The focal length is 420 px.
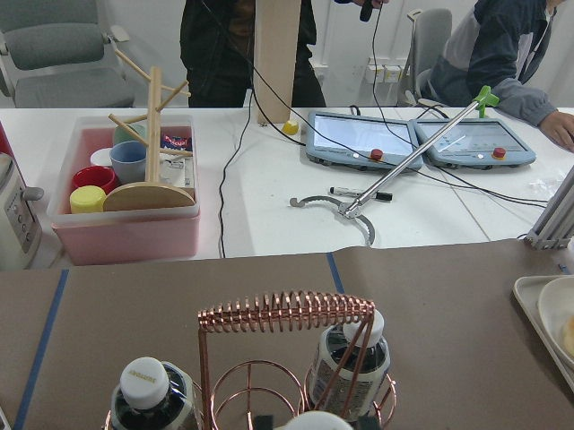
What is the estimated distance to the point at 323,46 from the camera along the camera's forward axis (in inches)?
93.82

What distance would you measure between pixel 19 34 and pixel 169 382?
2146 millimetres

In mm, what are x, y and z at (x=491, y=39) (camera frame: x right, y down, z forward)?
(689, -599, 1401)

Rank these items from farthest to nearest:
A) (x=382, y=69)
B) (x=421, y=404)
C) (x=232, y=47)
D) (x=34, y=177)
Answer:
(x=382, y=69)
(x=232, y=47)
(x=34, y=177)
(x=421, y=404)

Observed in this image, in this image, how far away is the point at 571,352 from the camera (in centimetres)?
55.6

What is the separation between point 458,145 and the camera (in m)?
1.119

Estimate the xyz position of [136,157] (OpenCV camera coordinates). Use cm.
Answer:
(-29.4, -11.8, 81.5)

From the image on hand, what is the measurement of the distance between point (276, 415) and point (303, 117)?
0.872m

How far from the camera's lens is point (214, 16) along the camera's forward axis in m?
1.257

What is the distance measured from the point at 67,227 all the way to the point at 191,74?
883 millimetres

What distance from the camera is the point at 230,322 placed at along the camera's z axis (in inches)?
7.94

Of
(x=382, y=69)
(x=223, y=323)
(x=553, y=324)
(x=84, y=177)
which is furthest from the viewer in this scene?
(x=382, y=69)

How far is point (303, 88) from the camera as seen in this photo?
1.393 meters

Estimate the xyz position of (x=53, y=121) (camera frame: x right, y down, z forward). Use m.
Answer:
(-0.615, -0.253, 1.095)

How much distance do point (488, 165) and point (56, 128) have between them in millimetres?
1117

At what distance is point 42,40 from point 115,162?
156.4 cm

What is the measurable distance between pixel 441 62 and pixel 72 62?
1.704 meters

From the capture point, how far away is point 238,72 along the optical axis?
134.9cm

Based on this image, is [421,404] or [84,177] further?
[84,177]

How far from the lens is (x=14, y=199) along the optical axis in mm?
652

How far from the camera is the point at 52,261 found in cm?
73.5

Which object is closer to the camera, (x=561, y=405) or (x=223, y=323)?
(x=223, y=323)

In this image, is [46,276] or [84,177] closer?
[46,276]
